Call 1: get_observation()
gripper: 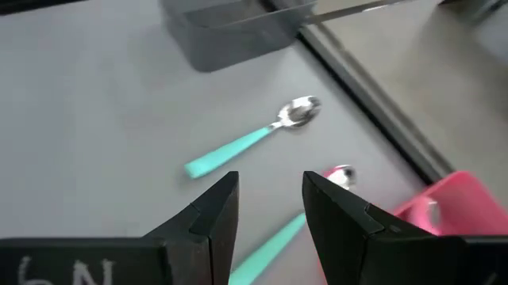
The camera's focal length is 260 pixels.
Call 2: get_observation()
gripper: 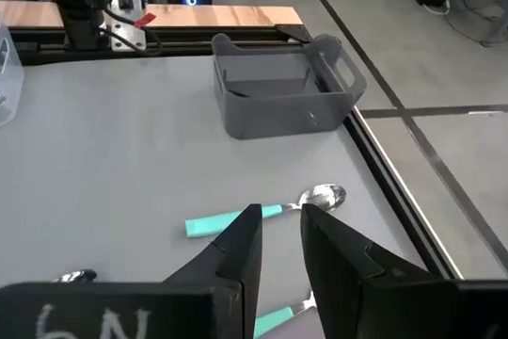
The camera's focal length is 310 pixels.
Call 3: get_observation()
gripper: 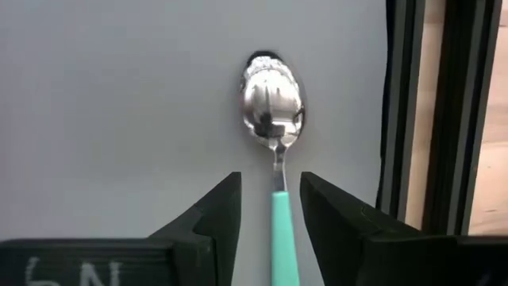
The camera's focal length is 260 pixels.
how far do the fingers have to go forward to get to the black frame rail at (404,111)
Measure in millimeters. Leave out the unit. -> 74
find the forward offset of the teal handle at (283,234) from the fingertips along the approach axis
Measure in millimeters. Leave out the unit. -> 40
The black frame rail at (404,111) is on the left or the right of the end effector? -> right
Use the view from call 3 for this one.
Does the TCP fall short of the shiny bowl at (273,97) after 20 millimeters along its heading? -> Yes
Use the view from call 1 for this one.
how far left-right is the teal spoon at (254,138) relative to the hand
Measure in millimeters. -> 9 to the left
